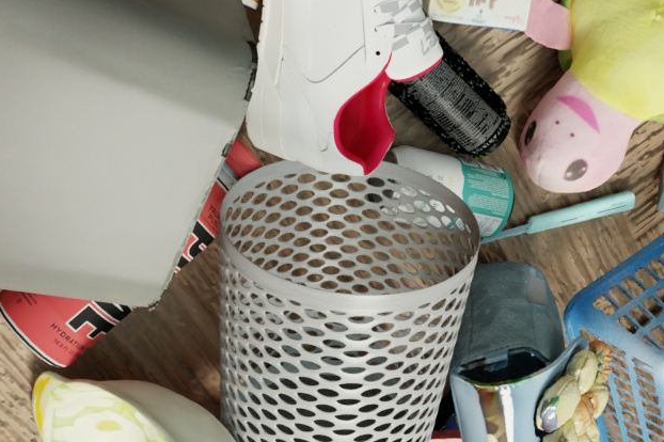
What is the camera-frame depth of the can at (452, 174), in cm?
71.4
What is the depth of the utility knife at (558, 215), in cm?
79.4
